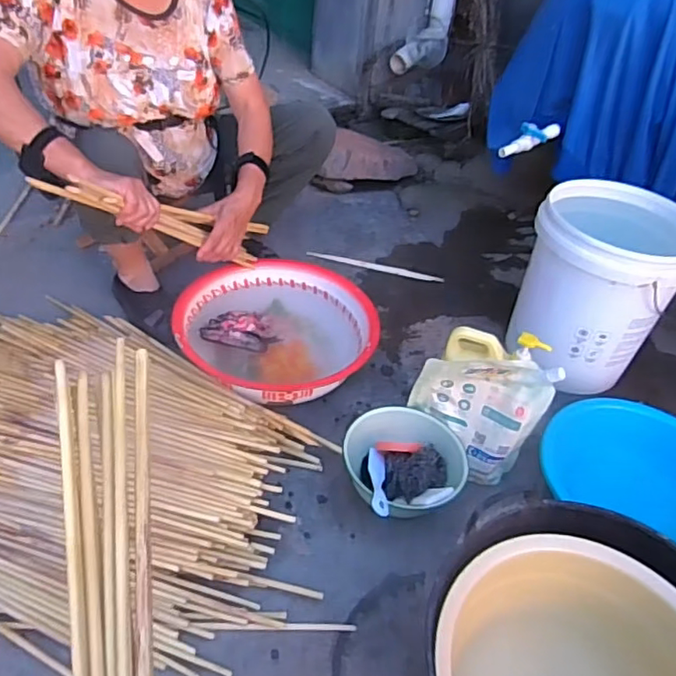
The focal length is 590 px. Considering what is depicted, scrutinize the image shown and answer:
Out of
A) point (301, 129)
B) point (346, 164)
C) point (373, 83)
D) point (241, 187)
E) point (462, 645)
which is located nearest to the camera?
point (462, 645)

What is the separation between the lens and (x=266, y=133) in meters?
1.112

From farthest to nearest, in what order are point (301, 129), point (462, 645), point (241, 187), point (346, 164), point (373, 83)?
1. point (373, 83)
2. point (346, 164)
3. point (301, 129)
4. point (241, 187)
5. point (462, 645)

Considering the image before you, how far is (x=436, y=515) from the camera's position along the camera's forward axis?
0.950 m

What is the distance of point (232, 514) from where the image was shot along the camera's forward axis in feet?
2.806

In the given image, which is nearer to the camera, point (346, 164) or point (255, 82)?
point (255, 82)

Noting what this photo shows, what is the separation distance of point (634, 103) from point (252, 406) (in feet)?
3.248

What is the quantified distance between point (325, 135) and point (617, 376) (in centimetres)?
76.3

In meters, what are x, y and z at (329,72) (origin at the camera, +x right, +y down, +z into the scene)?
(-0.032, -0.939, 2.090)

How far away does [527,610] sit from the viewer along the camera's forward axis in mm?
824

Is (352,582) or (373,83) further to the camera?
(373,83)

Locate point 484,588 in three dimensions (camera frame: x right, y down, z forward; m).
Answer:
(0.210, 0.360, 0.852)

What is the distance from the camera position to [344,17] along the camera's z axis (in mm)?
1936

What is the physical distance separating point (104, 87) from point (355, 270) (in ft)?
2.204

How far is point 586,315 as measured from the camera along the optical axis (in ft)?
3.544

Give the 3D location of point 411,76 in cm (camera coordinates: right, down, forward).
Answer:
(25.5, -90.6, 205.3)

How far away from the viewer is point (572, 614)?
0.795 metres

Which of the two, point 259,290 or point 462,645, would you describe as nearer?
point 462,645

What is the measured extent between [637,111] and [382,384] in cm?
77.3

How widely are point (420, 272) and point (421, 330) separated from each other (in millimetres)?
229

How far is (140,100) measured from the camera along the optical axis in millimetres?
1046

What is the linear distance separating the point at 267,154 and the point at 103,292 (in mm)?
467

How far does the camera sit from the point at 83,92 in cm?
99.5
